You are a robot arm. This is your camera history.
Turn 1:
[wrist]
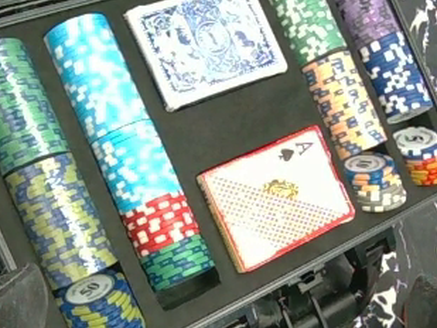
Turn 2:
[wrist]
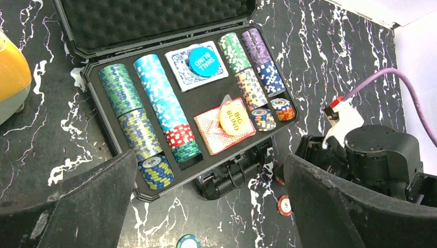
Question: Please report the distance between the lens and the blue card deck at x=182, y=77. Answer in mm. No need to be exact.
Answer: about 384 millimeters

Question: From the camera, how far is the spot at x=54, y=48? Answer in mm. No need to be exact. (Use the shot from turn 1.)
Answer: about 353 millimeters

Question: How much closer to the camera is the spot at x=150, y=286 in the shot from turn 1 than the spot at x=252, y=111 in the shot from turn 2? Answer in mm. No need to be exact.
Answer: 96 millimeters

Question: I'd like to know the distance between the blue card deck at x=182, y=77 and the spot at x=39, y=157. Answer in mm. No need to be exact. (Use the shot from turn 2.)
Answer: about 228 millimeters

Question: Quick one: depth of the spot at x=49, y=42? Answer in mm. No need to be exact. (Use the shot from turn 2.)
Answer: about 364 millimeters

